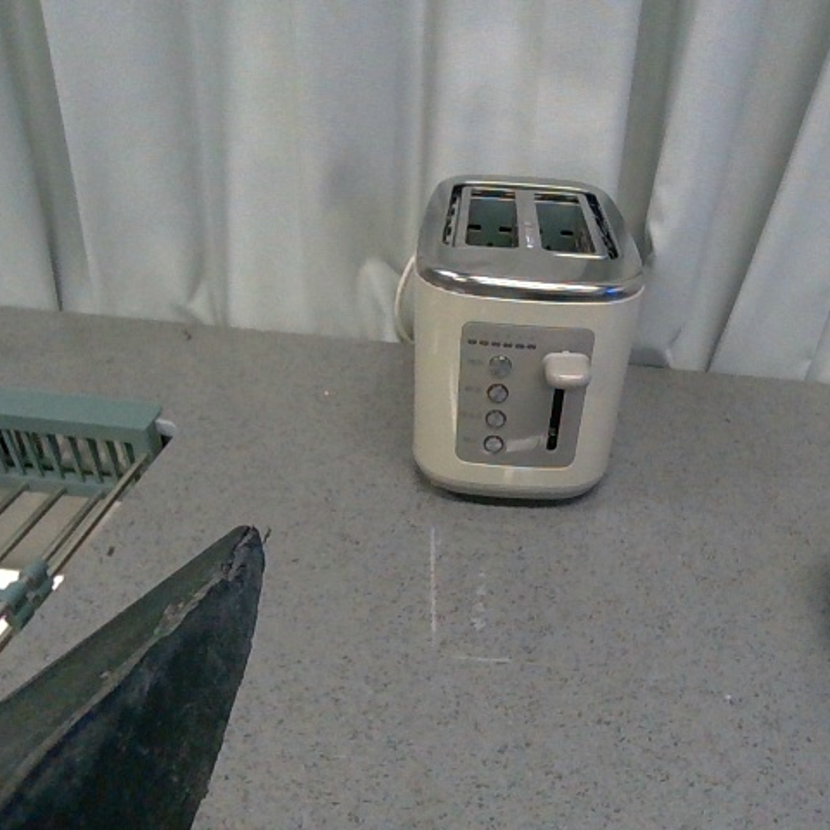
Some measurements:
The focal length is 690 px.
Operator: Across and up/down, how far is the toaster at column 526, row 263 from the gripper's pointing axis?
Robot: right 2.1 centimeters and down 6.2 centimeters
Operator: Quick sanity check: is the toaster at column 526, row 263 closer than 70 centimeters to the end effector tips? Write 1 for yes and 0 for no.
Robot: 1
